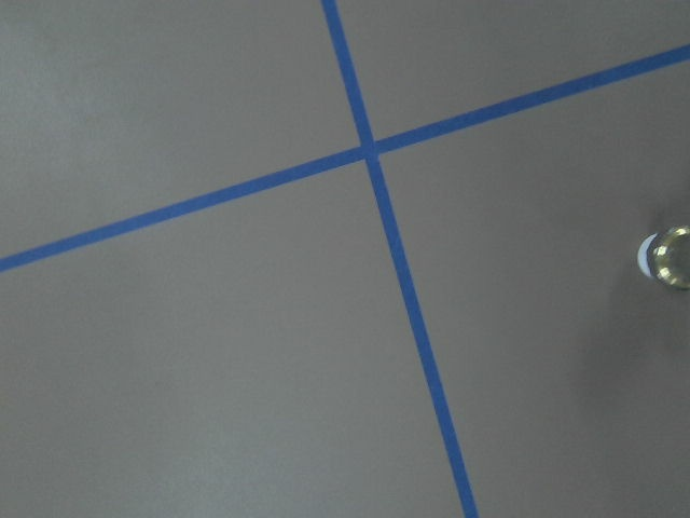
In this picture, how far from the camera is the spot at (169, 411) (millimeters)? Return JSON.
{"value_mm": 406}
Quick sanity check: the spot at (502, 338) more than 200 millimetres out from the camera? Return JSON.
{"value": true}
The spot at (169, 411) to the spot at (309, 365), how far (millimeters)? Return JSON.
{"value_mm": 116}
